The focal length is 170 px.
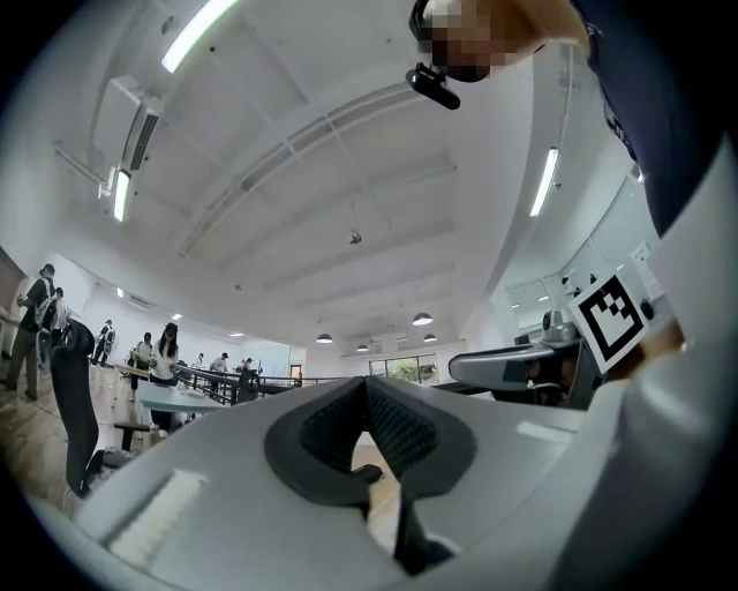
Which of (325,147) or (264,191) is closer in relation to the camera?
(325,147)

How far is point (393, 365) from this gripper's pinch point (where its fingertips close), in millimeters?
7014

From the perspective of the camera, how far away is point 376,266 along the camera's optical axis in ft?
14.79

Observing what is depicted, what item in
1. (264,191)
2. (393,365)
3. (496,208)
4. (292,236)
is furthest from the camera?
(393,365)

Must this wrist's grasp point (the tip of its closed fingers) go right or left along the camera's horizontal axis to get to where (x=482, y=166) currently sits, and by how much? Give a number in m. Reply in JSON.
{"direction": "right", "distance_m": 1.267}

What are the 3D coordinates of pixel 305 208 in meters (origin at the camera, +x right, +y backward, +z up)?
(-1.066, -2.830, 1.487)

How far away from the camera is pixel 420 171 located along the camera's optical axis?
7.607 ft

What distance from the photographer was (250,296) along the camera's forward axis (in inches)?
183.67

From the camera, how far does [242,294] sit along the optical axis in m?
4.43

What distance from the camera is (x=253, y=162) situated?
1.71 meters

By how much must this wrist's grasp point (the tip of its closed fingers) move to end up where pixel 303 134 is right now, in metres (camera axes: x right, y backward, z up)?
(-0.699, -1.395, 1.836)

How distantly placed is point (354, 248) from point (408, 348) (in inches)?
180.61

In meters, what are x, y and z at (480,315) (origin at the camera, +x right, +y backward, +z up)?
(3.070, -4.122, -0.635)

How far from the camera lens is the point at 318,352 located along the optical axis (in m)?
6.26

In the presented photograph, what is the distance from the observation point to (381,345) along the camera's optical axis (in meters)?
6.68

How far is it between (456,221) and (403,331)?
4.75 m

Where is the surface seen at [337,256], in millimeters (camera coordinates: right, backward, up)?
(-673, -4136, 852)

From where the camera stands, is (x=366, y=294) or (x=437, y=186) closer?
(x=437, y=186)

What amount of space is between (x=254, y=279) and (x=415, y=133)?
518.2 centimetres

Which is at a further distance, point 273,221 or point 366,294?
point 366,294

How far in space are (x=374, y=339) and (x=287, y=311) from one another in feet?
11.45

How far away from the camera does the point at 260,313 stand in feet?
15.93

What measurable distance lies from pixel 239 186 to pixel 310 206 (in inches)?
47.63

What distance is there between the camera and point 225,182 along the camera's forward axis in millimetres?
1849

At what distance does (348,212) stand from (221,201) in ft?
7.01

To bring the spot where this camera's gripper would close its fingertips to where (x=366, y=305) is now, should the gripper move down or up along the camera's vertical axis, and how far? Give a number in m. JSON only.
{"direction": "down", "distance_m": 0.437}

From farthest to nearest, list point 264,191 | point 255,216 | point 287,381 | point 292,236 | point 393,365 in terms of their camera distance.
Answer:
1. point 393,365
2. point 287,381
3. point 292,236
4. point 255,216
5. point 264,191
